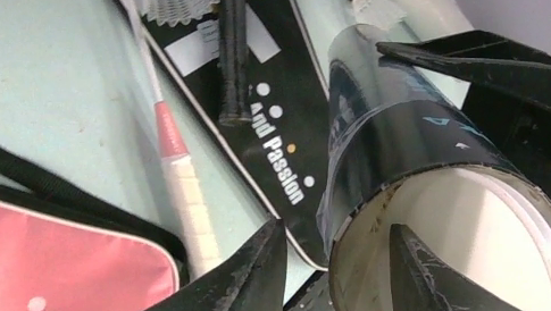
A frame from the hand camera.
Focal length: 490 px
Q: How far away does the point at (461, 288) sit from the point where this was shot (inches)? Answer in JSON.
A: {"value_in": 3}
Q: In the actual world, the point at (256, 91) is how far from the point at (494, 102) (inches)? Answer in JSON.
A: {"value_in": 9}
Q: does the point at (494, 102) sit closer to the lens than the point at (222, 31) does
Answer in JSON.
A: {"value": true}
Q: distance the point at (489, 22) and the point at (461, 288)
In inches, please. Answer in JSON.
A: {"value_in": 33}
